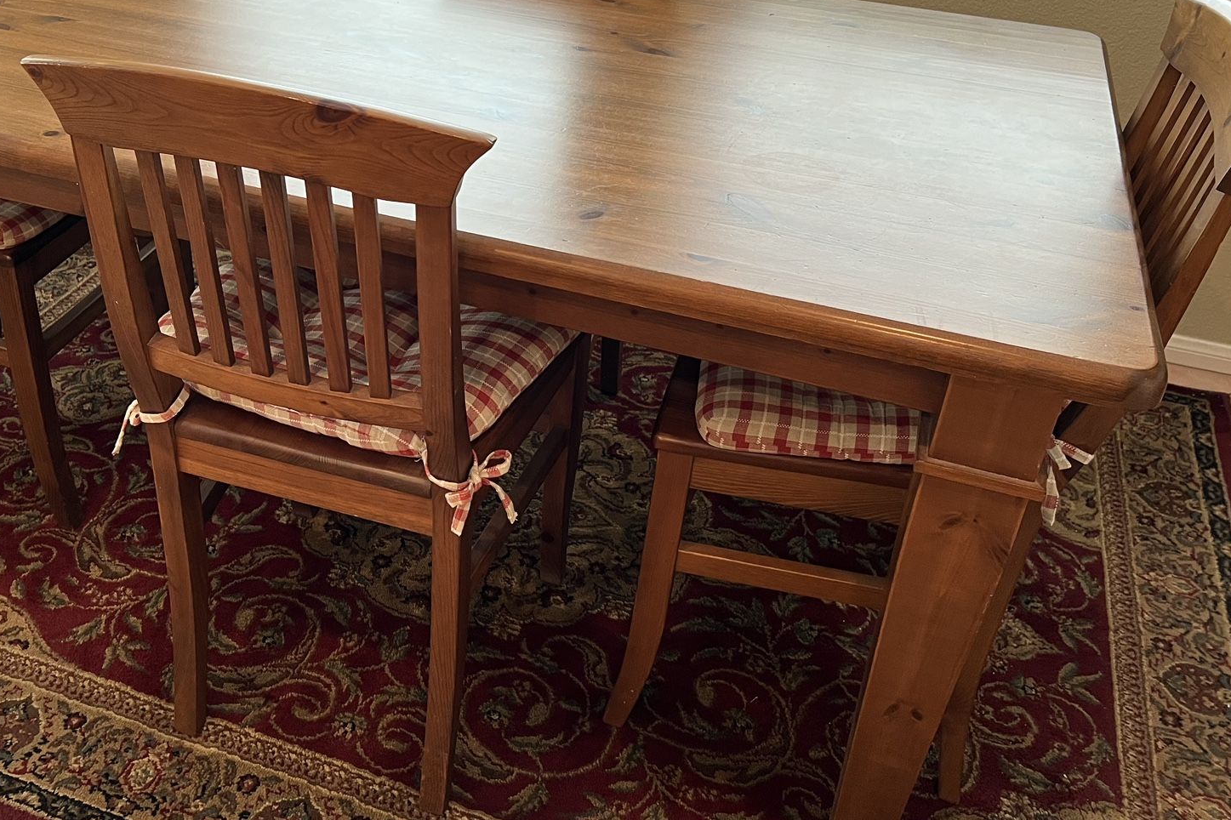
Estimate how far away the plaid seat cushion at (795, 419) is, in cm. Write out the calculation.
Edges: (695, 402), (918, 445)
True size: about 26.8 cm
Apparent size = sqrt((918 - 695)^2 + (445 - 402)^2) = 227 px
Focal length: about 1190 px
Depth = focal length * true size / apparent size = 1190 * 26.8 / 227 = 140.5 cm
